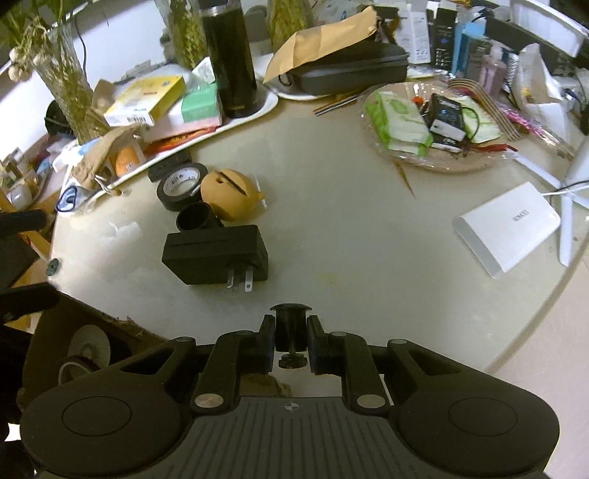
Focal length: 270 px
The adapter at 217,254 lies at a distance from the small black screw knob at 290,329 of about 0.114 meters.
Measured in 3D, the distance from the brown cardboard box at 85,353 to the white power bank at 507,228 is 0.440 meters.
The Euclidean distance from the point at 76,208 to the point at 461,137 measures 0.577 meters.
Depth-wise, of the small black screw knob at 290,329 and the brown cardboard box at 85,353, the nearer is the small black screw knob.
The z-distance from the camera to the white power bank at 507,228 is 0.230 meters.
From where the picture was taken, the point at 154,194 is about 0.353 meters away.
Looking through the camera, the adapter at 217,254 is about 0.219 meters away.
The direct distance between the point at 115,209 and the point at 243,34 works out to 0.323 meters.
